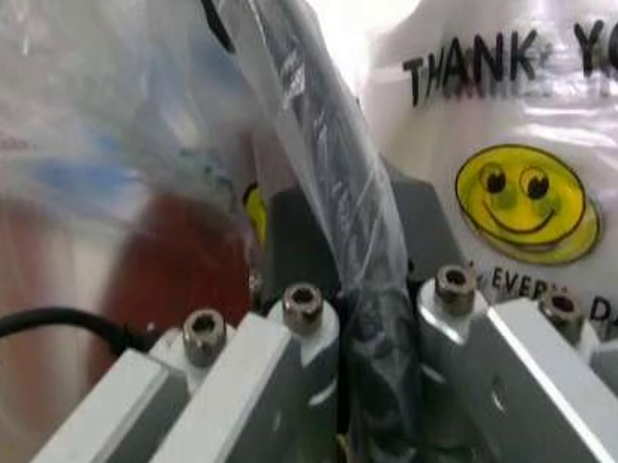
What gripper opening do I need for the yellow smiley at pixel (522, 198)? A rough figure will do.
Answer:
roughly 9cm
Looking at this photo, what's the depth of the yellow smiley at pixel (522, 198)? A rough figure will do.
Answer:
roughly 38cm
